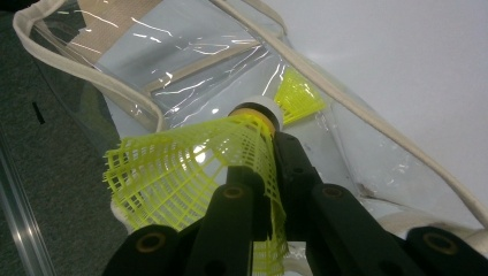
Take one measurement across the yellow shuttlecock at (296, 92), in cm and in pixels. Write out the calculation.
Actual size ≈ 6.5 cm
Edge pixels: (286, 70), (306, 115)
Apparent size = √((306 − 286)² + (115 − 70)²) = 49 px
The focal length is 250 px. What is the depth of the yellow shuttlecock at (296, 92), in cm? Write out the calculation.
Distance from the camera = focal length × actual size ÷ apparent size = 250 × 6.5 ÷ 49 = 33.2 cm
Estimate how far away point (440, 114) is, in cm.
33.2
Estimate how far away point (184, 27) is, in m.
0.330
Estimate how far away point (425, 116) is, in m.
0.331
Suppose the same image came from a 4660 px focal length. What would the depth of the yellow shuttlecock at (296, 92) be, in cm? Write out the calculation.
Distance from the camera = focal length × actual size ÷ apparent size = 4660 × 6.5 ÷ 49 = 618.2 cm
